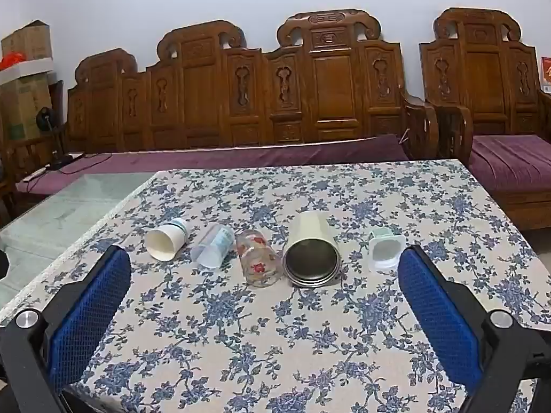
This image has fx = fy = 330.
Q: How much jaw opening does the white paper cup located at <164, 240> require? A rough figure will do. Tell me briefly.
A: 64 mm wide.
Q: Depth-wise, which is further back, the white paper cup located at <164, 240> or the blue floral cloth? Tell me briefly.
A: The more distant is the white paper cup.
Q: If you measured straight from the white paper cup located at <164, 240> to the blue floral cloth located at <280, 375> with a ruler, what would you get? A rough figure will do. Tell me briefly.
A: They're about 348 mm apart.
